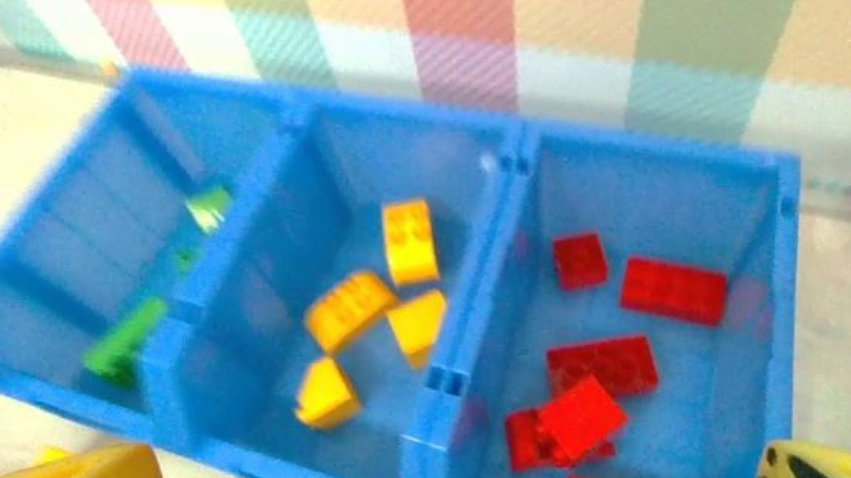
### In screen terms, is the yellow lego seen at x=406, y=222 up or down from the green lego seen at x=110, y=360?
up

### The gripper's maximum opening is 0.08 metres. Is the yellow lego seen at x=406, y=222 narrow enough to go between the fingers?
yes

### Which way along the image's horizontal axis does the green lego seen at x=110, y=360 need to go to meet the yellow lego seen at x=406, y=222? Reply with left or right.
right

